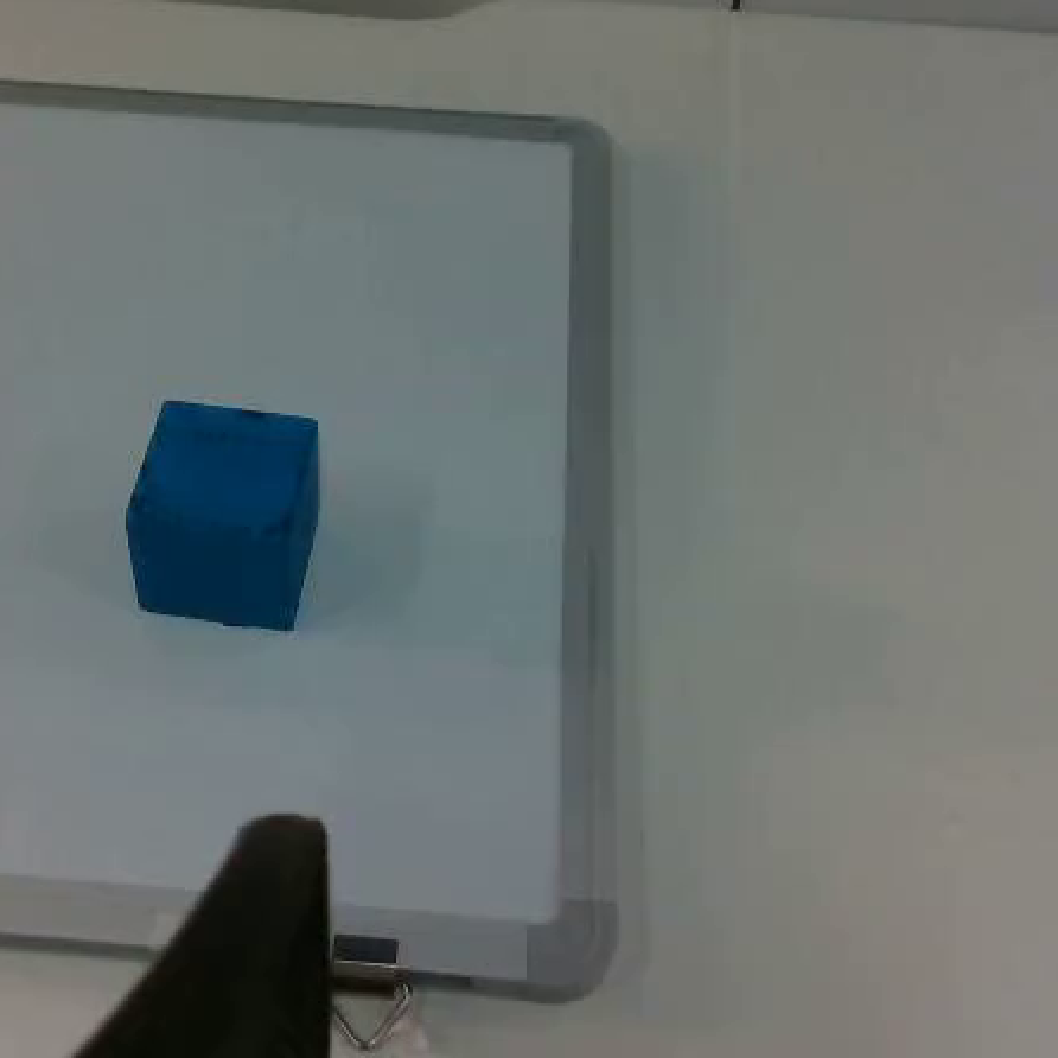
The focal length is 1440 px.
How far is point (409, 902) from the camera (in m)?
0.395
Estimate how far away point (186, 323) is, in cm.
54.3
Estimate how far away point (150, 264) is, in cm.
56.5
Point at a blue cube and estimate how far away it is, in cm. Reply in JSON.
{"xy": [221, 513], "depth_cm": 41.8}
